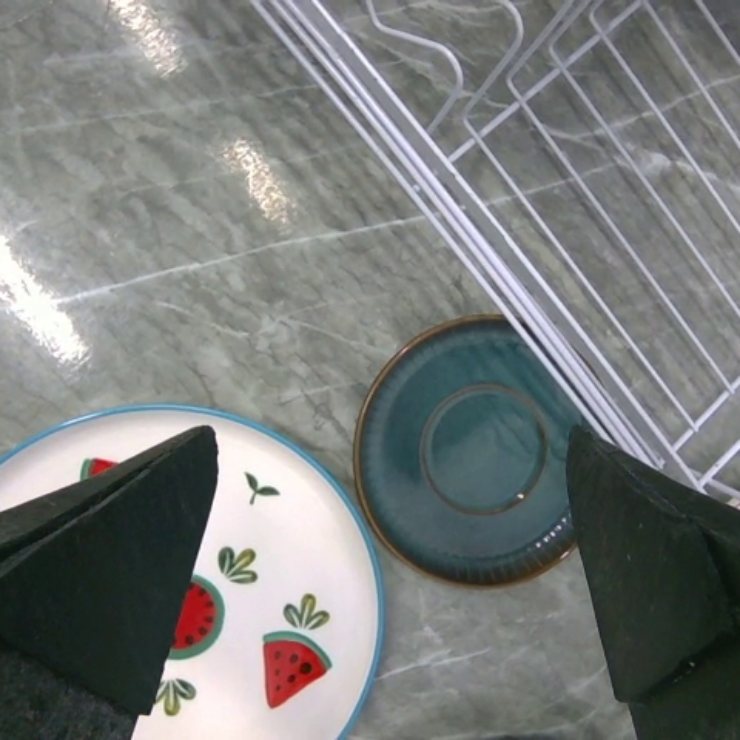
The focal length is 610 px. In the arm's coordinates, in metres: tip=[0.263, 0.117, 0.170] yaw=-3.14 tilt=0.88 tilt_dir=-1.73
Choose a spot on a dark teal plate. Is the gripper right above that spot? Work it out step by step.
Dark teal plate: pixel (464, 424)
Where the gripper would land: (339, 400)
Offset right in the image ~ 0.065 m
Offset up in the image ~ -0.013 m
Image right, in the arm's axes = (cos(yaw), sin(yaw)) = (cos(-3.14), sin(-3.14)) = (-1.000, -0.002)
Image up, in the arm's axes = (-sin(yaw), cos(yaw)) = (0.002, -1.000)
Move = offset right * image right + offset up * image up = 0.065 * (-1.000, -0.002) + (-0.013) * (0.002, -1.000) = (-0.065, 0.013) m
Target = tip + move = (0.263, 0.117) + (-0.065, 0.013) = (0.198, 0.130) m
Length of the move = sqrt((-0.065)**2 + 0.013**2) = 0.066 m
Lined up (within 0.02 m)? 0.066 >= 0.02, so no
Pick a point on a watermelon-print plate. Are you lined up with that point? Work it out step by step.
Watermelon-print plate: pixel (279, 631)
Where the gripper would land: (339, 400)
Offset right in the image ~ -0.030 m
Offset up in the image ~ -0.113 m
Image right, in the arm's axes = (cos(yaw), sin(yaw)) = (cos(-3.14), sin(-3.14)) = (-1.000, -0.002)
Image up, in the arm's axes = (-sin(yaw), cos(yaw)) = (0.002, -1.000)
Move = offset right * image right + offset up * image up = -0.030 * (-1.000, -0.002) + (-0.113) * (0.002, -1.000) = (0.030, 0.113) m
Target = tip + move = (0.263, 0.117) + (0.030, 0.113) = (0.293, 0.230) m
Length of the move = sqrt(0.030**2 + 0.113**2) = 0.117 m
Lined up (within 0.02 m)? 0.117 >= 0.02, so no
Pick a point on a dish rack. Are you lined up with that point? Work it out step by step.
Dish rack: pixel (655, 176)
Where the gripper would land: (339, 400)
Offset right in the image ~ 0.176 m
Offset up in the image ~ 0.125 m
Image right, in the arm's axes = (cos(yaw), sin(yaw)) = (cos(-3.14), sin(-3.14)) = (-1.000, -0.002)
Image up, in the arm's axes = (-sin(yaw), cos(yaw)) = (0.002, -1.000)
Move = offset right * image right + offset up * image up = 0.176 * (-1.000, -0.002) + 0.125 * (0.002, -1.000) = (-0.176, -0.125) m
Target = tip + move = (0.263, 0.117) + (-0.176, -0.125) = (0.087, -0.008) m
Length of the move = sqrt((-0.176)**2 + (-0.125)**2) = 0.216 m
Lined up (within 0.02 m)? 0.216 >= 0.02, so no
